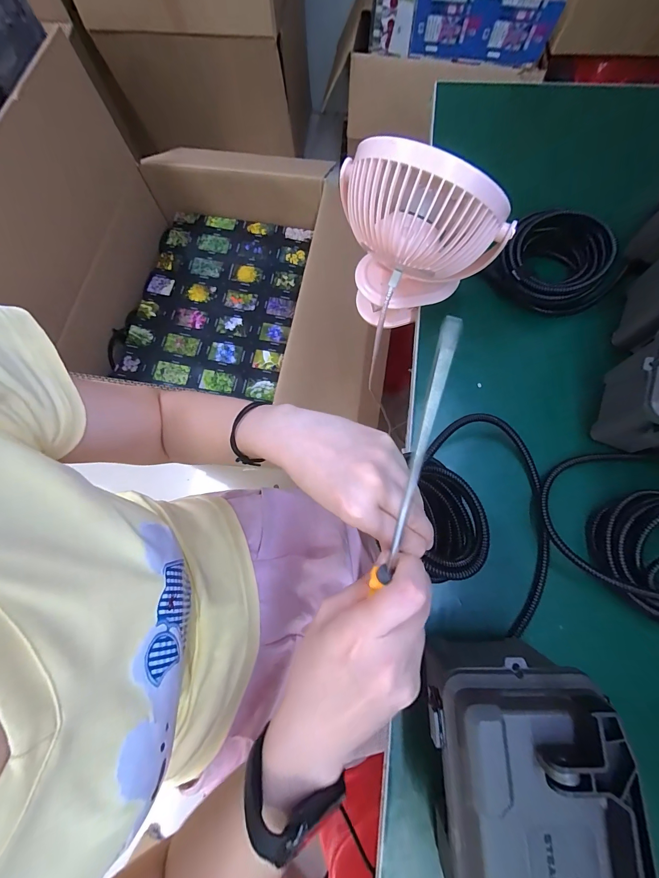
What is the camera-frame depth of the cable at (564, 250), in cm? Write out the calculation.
Edge pixels: (484, 269), (623, 269)
Real size across the view ≈ 15.7 cm
Size in pixels = 623 - 484 = 139 px
Focal length ≈ 330 px
Depth = focal length × real size / size in pixels = 330 × 15.7 / 139 = 37.3 cm
